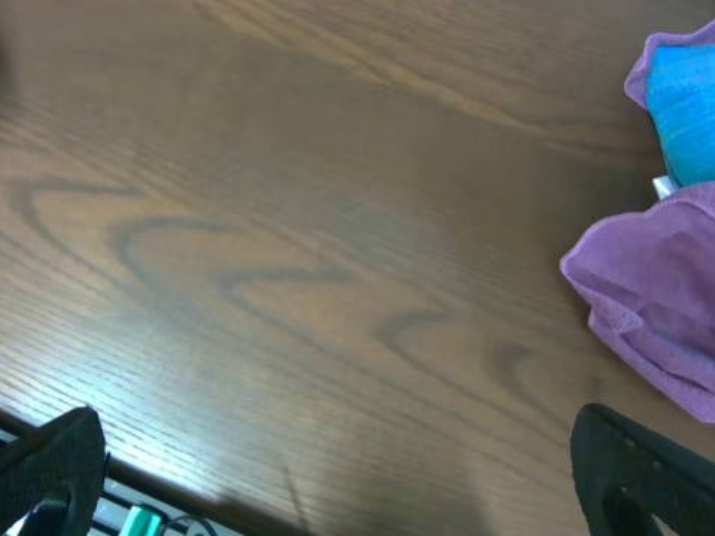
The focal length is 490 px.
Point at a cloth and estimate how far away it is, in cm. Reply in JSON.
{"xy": [687, 273], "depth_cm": 37.3}
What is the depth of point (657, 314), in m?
0.386
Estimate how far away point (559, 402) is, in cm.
38.4
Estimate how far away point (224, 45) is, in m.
0.448
